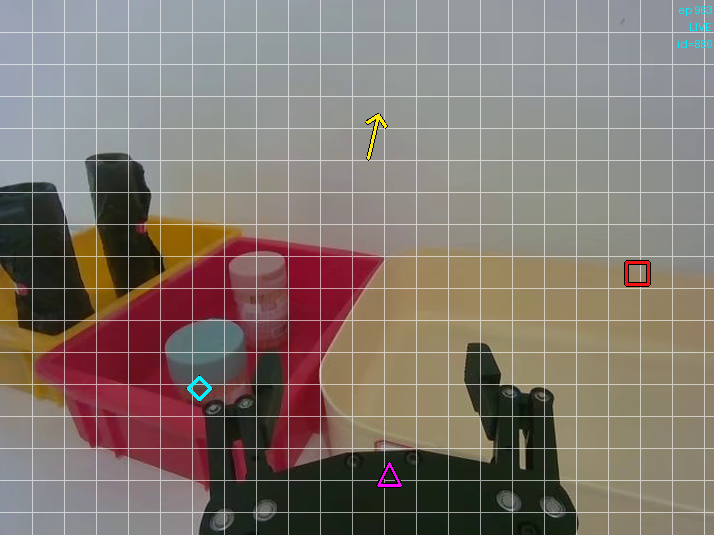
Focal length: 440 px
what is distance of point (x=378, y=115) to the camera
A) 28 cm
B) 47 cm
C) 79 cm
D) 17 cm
B
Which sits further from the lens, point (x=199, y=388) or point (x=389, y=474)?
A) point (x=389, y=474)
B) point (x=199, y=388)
B
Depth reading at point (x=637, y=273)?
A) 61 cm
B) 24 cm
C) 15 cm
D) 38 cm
D
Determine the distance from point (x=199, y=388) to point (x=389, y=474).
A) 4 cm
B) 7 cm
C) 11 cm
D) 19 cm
D
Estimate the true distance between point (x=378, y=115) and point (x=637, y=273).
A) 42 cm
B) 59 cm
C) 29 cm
C
